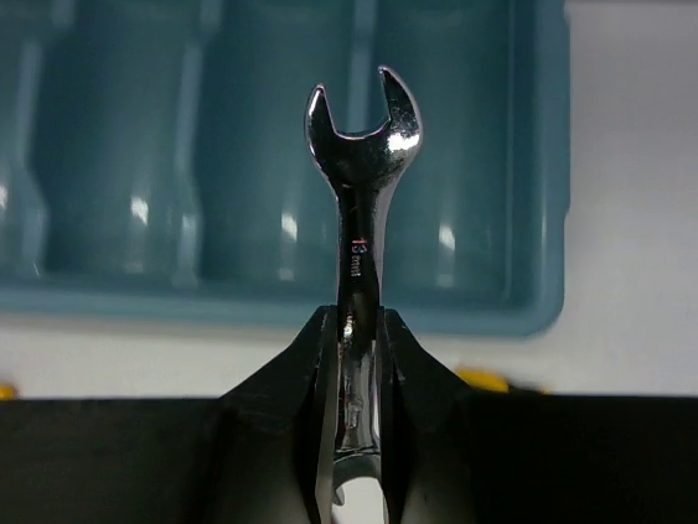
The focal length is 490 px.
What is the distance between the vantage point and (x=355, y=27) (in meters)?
0.370

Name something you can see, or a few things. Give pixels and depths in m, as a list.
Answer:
- tray (547, 202): 0.307 m
- silver wrench (361, 190): 0.126 m

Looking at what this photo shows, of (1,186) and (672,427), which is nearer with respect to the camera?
(672,427)

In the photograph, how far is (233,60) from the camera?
403 millimetres

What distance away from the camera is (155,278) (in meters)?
0.393

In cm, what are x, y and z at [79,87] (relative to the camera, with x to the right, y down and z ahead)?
(-22.4, -14.6, 40.3)

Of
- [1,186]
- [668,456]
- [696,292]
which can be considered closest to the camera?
[668,456]

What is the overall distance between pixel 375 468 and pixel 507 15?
0.356 metres

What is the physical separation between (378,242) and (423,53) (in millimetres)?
323

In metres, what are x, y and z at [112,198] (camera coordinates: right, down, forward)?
(-0.197, -0.053, 0.406)

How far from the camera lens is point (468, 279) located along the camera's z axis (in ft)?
1.263

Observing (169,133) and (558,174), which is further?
(169,133)

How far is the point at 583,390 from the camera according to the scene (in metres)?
0.380

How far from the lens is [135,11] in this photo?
41.1 cm

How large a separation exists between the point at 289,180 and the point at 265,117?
0.058m

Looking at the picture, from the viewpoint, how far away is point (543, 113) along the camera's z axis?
1.030 ft

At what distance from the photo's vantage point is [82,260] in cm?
39.9

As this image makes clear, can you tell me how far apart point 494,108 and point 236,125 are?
208 millimetres
